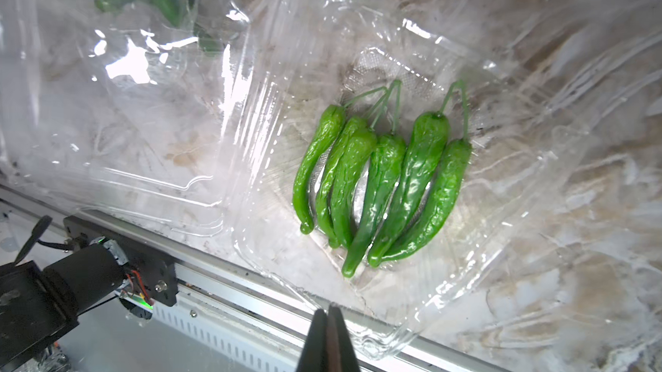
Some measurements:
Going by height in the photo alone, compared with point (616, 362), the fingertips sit higher.
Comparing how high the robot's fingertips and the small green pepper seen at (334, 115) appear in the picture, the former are lower.
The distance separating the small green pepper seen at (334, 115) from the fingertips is 12.1 cm.
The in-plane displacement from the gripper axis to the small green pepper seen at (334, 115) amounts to 0.3 cm right and 4.3 cm up.
